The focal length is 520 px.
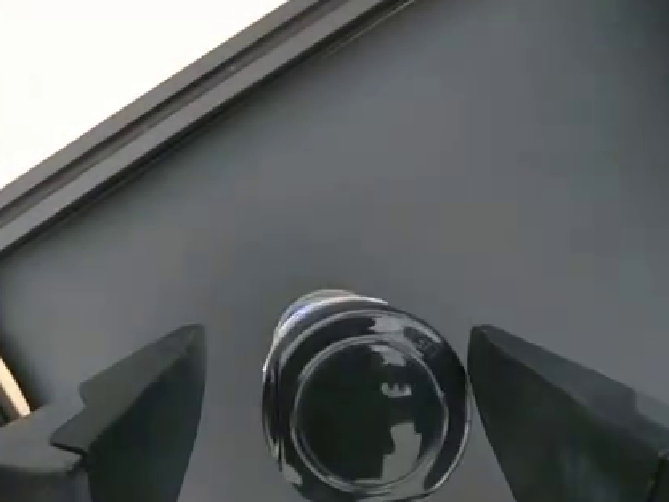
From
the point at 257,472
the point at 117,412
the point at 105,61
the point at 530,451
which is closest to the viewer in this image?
the point at 117,412

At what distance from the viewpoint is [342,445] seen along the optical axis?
99 mm

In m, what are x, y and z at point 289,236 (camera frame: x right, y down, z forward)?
(-0.019, -0.006, 0.210)

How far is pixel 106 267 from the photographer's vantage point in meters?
0.202

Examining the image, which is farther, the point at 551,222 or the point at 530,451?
the point at 551,222

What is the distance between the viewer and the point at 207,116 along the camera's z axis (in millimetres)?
200

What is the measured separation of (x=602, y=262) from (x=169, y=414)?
195 millimetres

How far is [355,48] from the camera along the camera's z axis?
0.216 metres

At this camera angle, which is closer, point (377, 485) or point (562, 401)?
point (562, 401)

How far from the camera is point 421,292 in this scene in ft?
0.698

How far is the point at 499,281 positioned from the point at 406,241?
0.135 ft

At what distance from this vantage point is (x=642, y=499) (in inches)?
2.48

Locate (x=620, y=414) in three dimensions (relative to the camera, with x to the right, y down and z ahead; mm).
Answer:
(37, 21, 70)

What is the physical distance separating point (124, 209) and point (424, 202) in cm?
12.1

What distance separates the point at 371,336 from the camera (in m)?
0.102

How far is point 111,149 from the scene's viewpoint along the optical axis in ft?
0.633

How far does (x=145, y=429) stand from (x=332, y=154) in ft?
0.514

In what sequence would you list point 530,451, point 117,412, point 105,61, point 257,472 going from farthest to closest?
point 105,61 → point 257,472 → point 530,451 → point 117,412

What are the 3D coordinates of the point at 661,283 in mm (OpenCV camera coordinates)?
(133, 13, 222)

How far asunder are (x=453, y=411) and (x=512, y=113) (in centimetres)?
15.5

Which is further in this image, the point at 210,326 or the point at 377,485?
the point at 210,326

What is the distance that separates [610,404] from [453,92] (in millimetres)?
170

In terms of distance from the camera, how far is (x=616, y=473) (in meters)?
0.067
